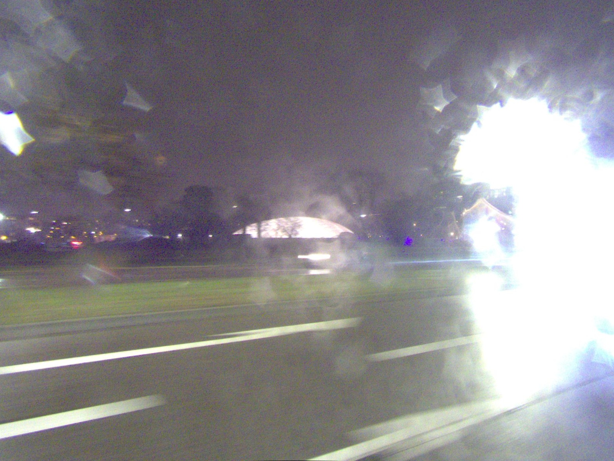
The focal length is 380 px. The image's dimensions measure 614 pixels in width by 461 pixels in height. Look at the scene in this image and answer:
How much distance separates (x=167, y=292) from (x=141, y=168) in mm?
15922

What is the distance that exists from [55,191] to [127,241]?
45157mm

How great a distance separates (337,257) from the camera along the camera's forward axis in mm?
22397

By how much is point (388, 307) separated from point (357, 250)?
1535cm

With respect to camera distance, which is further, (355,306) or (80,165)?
(80,165)

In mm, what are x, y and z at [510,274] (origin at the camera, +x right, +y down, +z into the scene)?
(6823, 1422, 12806)

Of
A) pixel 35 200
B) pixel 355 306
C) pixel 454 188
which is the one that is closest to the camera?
pixel 355 306

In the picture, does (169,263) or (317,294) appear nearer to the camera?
(317,294)

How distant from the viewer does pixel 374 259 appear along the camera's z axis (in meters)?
23.8

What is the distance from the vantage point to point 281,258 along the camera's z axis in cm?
2771

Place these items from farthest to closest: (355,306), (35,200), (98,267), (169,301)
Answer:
(35,200)
(98,267)
(355,306)
(169,301)

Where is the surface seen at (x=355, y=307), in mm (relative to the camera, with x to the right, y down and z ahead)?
(1024, 1576, 8030)

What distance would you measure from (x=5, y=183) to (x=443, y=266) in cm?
2075

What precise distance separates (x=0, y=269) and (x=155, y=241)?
166ft

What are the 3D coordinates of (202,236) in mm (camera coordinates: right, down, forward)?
(-18696, 1035, 67019)

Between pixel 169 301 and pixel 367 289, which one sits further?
pixel 367 289

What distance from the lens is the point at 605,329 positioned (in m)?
6.41

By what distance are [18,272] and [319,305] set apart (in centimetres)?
1547

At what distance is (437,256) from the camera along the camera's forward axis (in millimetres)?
31304

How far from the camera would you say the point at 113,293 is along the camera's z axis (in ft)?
25.0

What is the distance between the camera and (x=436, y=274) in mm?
12730

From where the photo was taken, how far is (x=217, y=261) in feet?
80.4

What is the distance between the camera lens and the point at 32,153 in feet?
58.5
